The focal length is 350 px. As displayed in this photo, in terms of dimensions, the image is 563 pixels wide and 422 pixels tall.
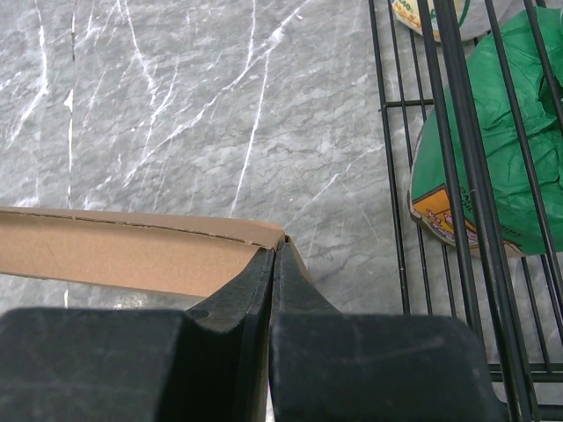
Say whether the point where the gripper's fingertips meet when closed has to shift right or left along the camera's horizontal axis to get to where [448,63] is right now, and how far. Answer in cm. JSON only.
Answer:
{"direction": "right", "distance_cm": 6.8}

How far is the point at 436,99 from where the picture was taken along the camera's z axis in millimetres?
157

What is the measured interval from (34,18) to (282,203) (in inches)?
15.47

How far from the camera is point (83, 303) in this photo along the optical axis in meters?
0.299

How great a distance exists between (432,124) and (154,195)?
242 millimetres

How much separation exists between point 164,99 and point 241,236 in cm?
25.6

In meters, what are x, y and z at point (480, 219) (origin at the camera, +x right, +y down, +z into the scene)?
(0.063, 0.003, 0.112)

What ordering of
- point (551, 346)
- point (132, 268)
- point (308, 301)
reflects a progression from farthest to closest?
point (551, 346)
point (132, 268)
point (308, 301)

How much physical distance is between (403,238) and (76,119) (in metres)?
0.346

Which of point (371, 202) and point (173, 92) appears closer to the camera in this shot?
point (371, 202)

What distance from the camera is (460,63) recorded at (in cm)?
13.1

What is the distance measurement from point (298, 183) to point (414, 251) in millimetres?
111

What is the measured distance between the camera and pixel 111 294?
29.7 centimetres

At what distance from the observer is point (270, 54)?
0.349m

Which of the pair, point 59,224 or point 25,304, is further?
point 25,304

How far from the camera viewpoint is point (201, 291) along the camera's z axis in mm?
153

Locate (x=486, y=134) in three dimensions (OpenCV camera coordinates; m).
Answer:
(0.092, -0.035, 0.160)

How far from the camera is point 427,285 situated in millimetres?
261

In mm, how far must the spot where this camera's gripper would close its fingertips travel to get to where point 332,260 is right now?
139

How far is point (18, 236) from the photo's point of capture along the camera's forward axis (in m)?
0.172

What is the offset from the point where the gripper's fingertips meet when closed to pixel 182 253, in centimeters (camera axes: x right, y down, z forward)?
(-4.2, 0.1, 0.6)

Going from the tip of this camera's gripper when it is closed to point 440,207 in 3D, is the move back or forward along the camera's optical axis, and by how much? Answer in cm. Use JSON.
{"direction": "forward", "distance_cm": 5.7}

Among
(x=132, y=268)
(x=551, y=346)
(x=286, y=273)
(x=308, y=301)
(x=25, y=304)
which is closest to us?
(x=308, y=301)

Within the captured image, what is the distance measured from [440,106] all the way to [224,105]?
0.232 metres

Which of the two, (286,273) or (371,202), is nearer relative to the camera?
(286,273)

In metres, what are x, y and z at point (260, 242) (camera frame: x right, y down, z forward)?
(-0.012, 0.014, 0.147)

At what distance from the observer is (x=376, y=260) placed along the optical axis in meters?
0.275
